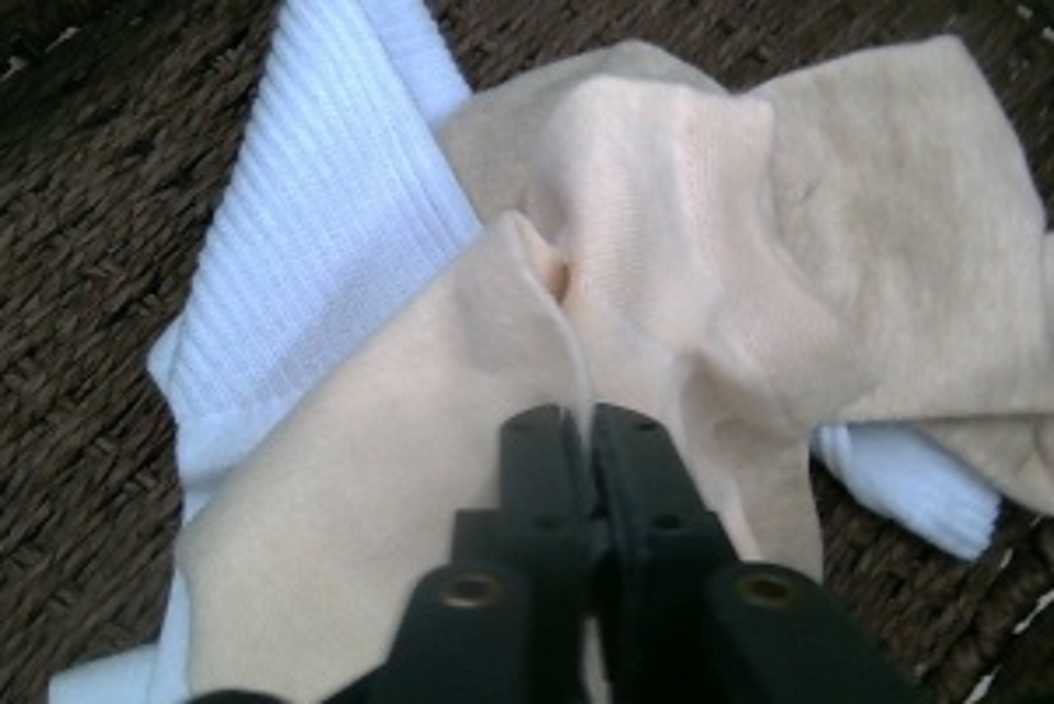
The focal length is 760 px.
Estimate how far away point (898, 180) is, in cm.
16.5
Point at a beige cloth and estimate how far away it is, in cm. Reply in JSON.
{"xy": [632, 295], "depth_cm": 12.2}
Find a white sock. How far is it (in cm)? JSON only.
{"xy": [898, 471], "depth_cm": 16.9}
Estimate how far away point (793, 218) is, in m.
0.165
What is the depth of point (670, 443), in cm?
9.7
